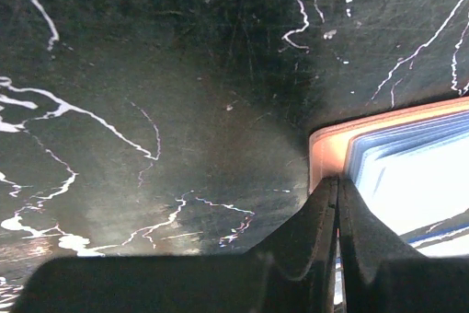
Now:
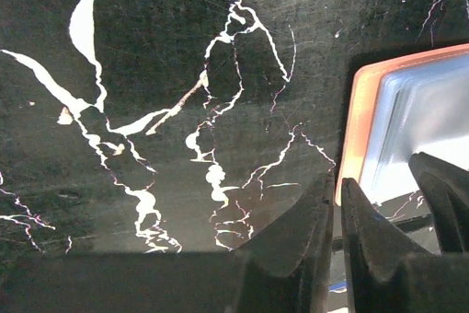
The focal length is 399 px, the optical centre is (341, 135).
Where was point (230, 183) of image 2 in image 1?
[101, 244]
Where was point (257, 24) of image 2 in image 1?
[66, 106]
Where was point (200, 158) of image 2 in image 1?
[39, 234]
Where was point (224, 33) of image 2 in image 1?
[0, 122]
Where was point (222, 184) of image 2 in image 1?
[88, 246]
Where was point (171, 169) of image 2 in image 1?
out of view
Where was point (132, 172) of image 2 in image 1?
out of view
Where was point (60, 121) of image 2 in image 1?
out of view
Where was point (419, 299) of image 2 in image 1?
on the gripper
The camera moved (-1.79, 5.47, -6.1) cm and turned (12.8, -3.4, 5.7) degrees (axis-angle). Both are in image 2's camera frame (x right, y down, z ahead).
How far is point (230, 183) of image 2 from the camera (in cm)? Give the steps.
Same point in image 1: (101, 244)
Lens distortion: small
With the camera's turn undone = (101, 244) rotated by (-12.8, 3.4, -5.7) degrees = (128, 367)
Disparity in y = 367 - 183 = 184 px
Pixels from centre = 367 - 135 = 232 px
Depth = (focal length · move down - pixels from centre · move ahead) / disparity = (399 · 5.47 - 232 · (-6.1)) / 184 = (2182.53 - (-1415.2)) / 184 = 3597.73 / 184 = 19.6 cm
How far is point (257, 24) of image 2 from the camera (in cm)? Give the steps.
Same point in image 1: (66, 106)
Lens distortion: small
With the camera's turn undone = (66, 106) rotated by (-12.8, 3.4, -5.7) degrees = (98, 221)
Disparity in y = 221 - 24 = 197 px
Pixels from centre = 221 - 135 = 86 px
Depth = (focal length · move down - pixels from centre · move ahead) / disparity = (399 · 5.47 - 86 · (-6.1)) / 197 = (2182.53 - (-524.6)) / 197 = 2707.13 / 197 = 13.7 cm
